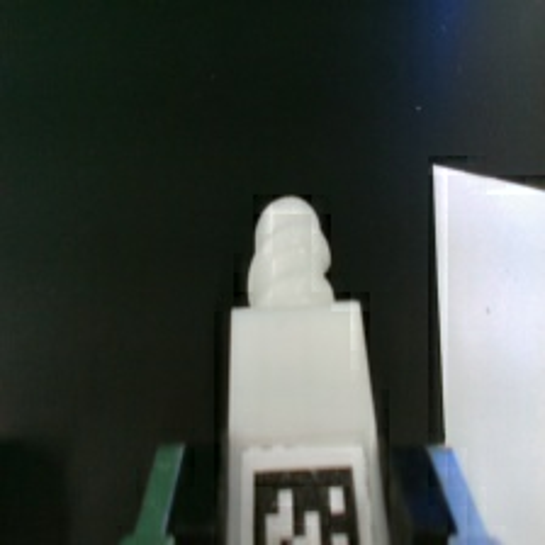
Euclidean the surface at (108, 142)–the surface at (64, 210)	0.024 meters
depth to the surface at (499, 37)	0.185 meters
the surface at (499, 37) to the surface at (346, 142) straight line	0.090 meters
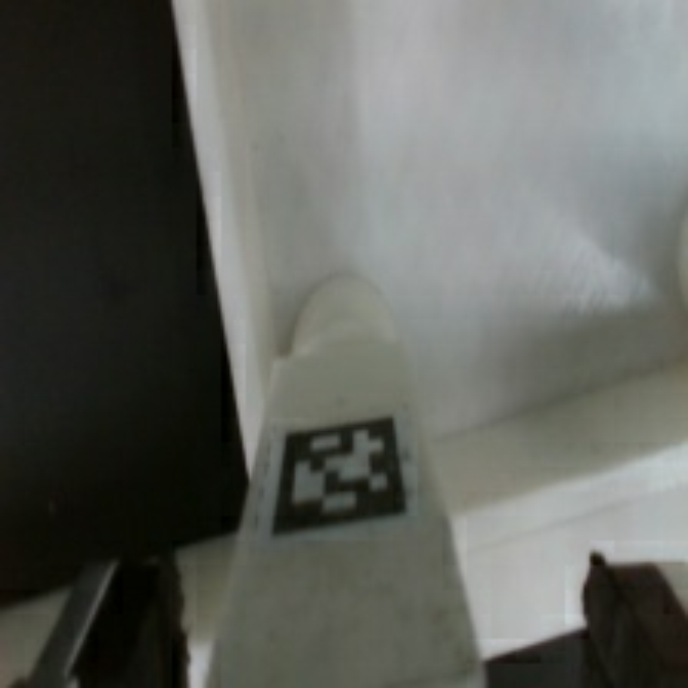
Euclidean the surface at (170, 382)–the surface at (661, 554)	0.143 meters
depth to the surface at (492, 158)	0.136 meters
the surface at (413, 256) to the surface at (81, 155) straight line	0.094 meters
